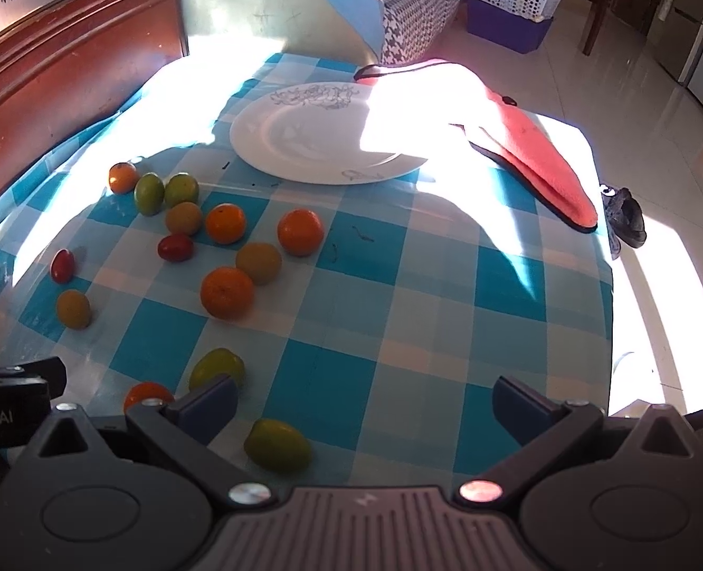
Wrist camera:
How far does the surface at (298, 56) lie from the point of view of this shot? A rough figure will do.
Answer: 495 mm
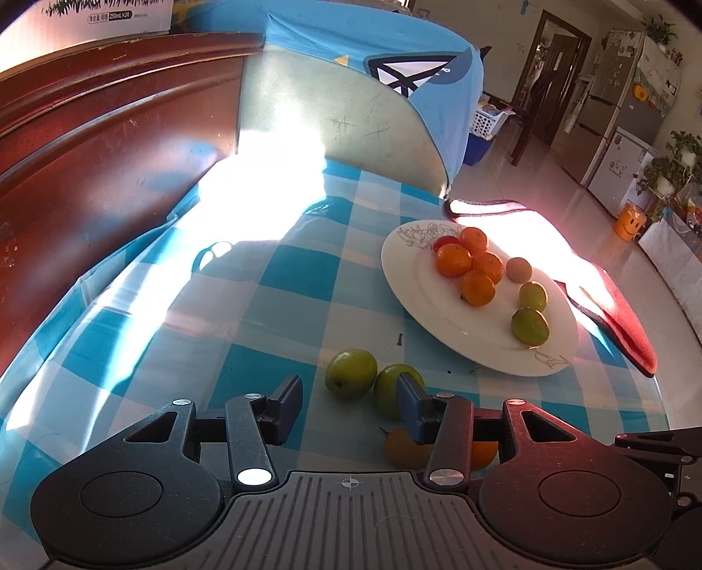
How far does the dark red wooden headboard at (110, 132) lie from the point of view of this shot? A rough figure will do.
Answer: 164 mm
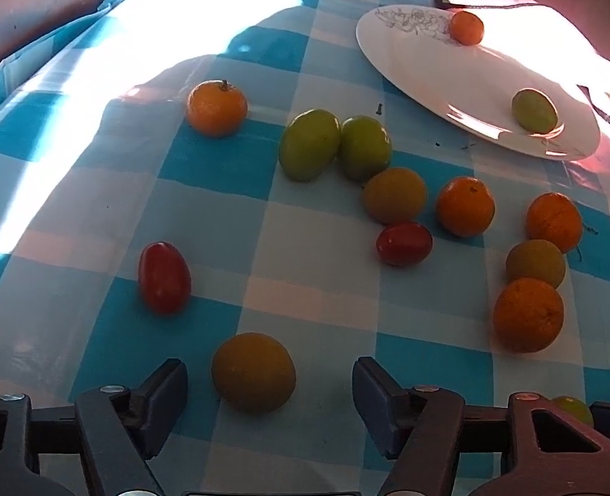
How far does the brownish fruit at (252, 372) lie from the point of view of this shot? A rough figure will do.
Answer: 148 mm
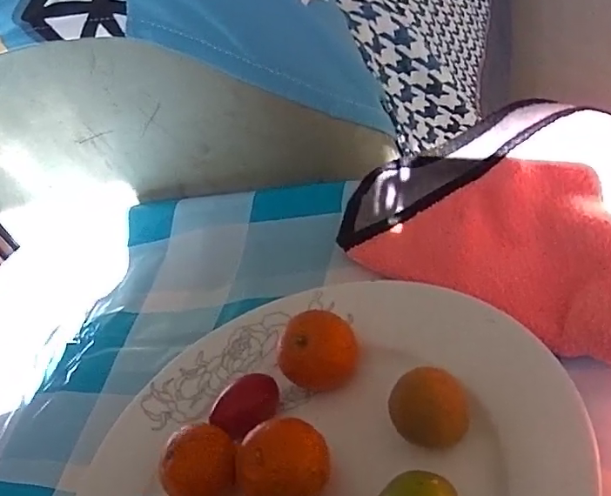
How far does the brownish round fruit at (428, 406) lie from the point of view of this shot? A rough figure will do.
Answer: 207 mm
